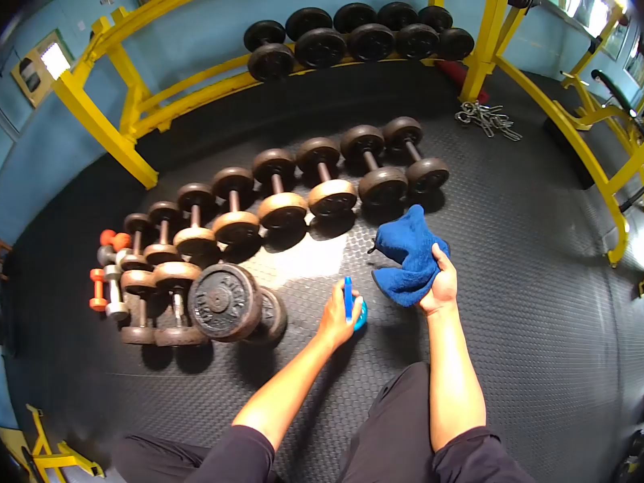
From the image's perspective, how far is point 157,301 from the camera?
696 mm

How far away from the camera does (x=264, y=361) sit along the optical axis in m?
0.614

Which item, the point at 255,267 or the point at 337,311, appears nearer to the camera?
the point at 337,311

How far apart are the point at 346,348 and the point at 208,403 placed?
18.07 inches

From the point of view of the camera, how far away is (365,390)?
56.3 cm

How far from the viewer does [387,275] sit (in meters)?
0.440

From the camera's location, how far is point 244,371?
0.609 m

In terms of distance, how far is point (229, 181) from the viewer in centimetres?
72.3

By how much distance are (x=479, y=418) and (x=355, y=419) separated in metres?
0.373

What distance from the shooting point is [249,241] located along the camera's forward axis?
2.416ft

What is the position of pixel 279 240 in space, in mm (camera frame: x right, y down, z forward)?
(-128, -3, 745)

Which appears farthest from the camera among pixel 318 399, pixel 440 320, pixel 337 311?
pixel 318 399

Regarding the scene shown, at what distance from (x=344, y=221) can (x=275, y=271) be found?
253mm

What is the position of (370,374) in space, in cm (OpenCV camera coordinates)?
(12.7, 35.1, 57.8)

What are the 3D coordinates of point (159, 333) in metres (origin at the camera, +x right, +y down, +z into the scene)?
(-0.430, 0.242, 0.519)

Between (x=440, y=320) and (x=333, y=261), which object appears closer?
(x=440, y=320)

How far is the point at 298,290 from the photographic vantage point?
69.4 cm

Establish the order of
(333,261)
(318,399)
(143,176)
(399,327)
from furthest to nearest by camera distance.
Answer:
(143,176) > (333,261) > (399,327) > (318,399)

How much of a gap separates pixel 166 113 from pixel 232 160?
37.5 cm

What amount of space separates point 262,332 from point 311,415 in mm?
270

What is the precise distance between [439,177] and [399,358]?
529 millimetres

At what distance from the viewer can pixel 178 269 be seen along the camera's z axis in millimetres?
600

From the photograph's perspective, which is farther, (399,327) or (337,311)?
(399,327)
